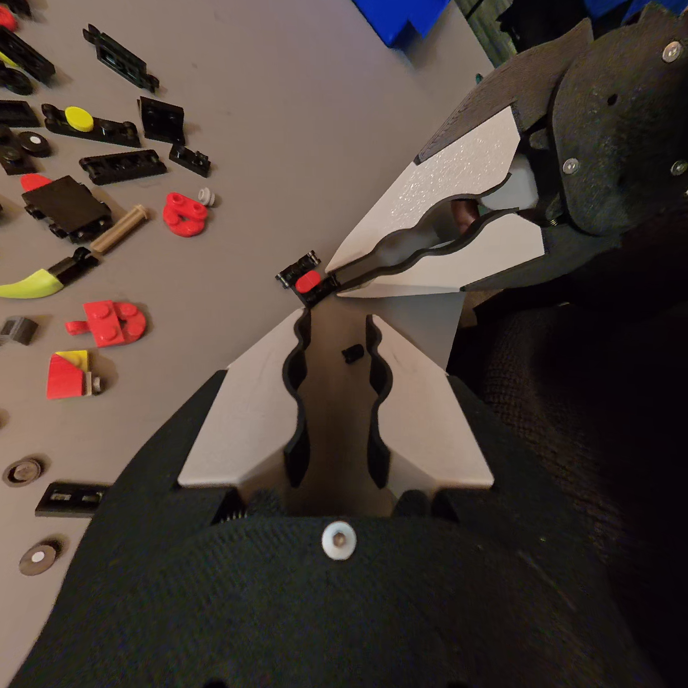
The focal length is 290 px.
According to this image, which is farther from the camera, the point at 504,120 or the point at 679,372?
the point at 679,372

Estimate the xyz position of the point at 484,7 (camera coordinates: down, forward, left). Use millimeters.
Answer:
(-2871, 2461, -1196)

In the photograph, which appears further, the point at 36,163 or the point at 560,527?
the point at 36,163

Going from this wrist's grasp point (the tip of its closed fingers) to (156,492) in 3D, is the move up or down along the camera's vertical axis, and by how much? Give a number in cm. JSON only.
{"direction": "down", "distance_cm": 4.6}

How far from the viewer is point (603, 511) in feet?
0.465

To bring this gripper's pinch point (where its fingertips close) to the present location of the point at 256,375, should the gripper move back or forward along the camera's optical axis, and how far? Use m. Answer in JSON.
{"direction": "back", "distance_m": 0.060}

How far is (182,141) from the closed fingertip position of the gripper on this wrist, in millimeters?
112

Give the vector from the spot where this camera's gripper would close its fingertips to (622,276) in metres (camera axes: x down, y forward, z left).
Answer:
(-0.041, 0.085, -0.229)

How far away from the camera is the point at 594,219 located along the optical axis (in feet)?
0.416

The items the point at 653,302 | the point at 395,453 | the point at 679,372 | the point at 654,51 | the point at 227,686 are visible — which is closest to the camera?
the point at 227,686

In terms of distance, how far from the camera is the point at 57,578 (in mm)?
88

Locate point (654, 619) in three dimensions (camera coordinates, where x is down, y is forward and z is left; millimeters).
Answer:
(113, 119, -128)

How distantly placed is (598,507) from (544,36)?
2.340 meters

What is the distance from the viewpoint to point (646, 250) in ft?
0.732

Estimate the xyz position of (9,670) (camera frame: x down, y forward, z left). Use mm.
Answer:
(90, 80, 92)

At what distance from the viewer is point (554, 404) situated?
0.602 ft

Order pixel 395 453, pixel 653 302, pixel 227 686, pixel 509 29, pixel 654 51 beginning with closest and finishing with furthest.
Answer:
pixel 227 686 → pixel 395 453 → pixel 654 51 → pixel 653 302 → pixel 509 29

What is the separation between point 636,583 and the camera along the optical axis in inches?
4.95

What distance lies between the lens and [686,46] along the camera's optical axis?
10.3 centimetres

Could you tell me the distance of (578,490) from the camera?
0.490 feet

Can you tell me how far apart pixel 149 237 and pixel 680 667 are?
0.270 meters

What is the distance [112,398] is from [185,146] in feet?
0.388

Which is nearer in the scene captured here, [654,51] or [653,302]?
[654,51]

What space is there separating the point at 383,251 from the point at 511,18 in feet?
7.633

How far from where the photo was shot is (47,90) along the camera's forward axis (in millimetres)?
111

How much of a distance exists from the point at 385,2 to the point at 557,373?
318 mm

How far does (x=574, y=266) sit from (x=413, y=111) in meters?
0.215
